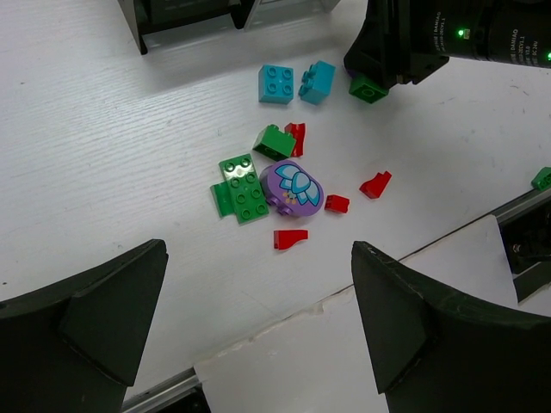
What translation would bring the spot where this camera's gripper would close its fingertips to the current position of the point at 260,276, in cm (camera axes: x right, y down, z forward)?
(-0.3, 5.2, 19.7)

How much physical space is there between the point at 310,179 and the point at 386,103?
0.152m

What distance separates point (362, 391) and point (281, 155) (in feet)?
0.904

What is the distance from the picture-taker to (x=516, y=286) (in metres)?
0.451

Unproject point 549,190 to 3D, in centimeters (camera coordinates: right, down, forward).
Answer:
(39.7, -2.7, 47.3)

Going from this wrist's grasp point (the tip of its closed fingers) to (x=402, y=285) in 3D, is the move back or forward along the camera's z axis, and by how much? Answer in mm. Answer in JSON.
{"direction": "back", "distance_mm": 58}

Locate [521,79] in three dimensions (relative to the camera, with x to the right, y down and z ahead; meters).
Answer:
(0.351, -0.181, 0.465)

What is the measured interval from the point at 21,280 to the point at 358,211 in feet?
1.088

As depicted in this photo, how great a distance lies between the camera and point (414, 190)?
1.333 feet

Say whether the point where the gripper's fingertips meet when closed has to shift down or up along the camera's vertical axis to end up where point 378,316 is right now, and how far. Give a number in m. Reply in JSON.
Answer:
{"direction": "down", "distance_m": 0.018}

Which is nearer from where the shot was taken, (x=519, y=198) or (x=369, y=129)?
(x=369, y=129)

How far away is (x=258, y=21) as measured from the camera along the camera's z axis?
35.3 cm

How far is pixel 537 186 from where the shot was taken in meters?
0.462

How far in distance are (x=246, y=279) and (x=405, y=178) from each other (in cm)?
22.4

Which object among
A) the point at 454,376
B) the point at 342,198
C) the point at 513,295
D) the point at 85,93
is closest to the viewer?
the point at 454,376

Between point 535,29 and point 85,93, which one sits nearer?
point 535,29

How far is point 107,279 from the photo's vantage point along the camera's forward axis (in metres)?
0.098

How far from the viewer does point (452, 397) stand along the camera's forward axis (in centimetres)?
6.9

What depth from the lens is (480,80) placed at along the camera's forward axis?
443mm

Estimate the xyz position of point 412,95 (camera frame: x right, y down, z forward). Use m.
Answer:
(0.175, -0.140, 0.410)

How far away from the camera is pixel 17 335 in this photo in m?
0.064

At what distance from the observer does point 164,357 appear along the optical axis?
31.6cm

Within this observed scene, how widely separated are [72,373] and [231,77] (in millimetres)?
314

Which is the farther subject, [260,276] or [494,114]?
[494,114]

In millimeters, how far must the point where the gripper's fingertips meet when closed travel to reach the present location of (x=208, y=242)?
190

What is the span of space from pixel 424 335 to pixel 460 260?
40.0 cm

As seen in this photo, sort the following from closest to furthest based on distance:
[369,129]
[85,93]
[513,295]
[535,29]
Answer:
[535,29] → [85,93] → [369,129] → [513,295]
